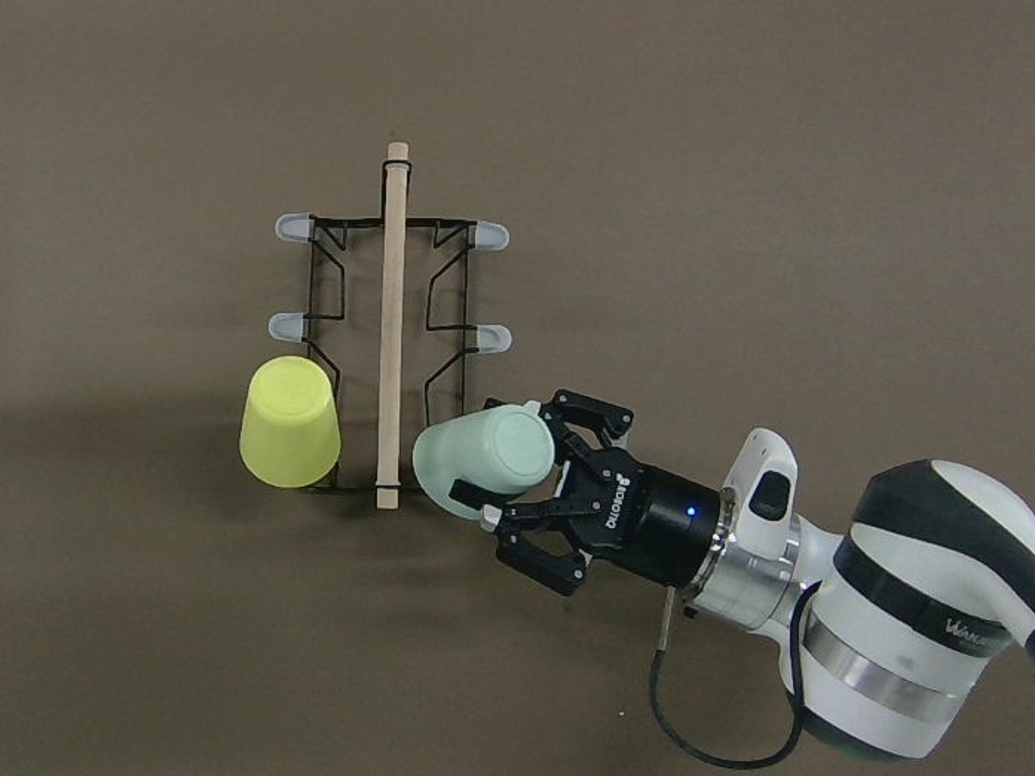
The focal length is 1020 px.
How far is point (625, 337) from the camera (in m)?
0.857
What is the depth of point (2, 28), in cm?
88.8
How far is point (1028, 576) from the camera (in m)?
0.507
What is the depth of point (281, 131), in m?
0.880
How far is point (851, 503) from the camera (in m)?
0.844
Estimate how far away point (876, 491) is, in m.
0.588
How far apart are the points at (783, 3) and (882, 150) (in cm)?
15.5
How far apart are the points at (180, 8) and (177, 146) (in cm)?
12.4
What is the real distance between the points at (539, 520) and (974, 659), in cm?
25.9
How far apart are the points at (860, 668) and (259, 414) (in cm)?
40.3
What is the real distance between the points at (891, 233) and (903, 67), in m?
0.147
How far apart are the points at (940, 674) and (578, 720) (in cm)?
32.2
